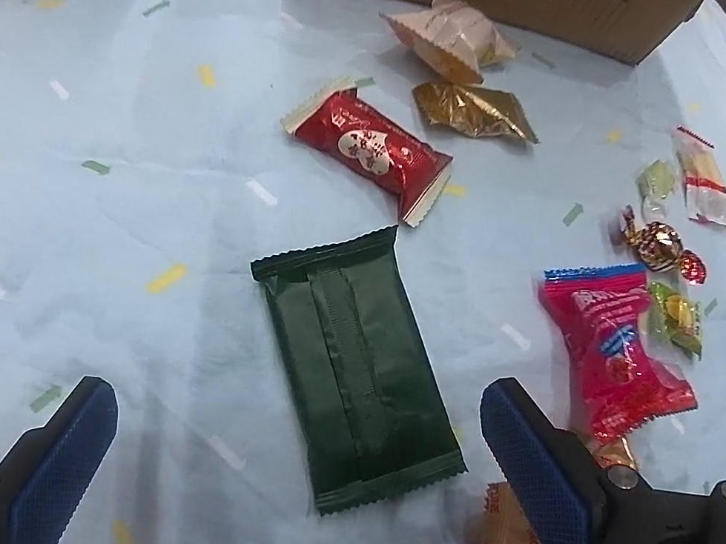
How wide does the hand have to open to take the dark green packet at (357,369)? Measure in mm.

49 mm.

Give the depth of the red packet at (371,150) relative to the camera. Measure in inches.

6.4 in.

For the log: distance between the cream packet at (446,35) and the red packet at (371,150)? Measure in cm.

6.3 cm.

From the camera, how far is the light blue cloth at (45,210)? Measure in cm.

16.4 cm.

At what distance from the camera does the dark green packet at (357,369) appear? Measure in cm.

14.9 cm.

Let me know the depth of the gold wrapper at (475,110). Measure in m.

0.182 m.

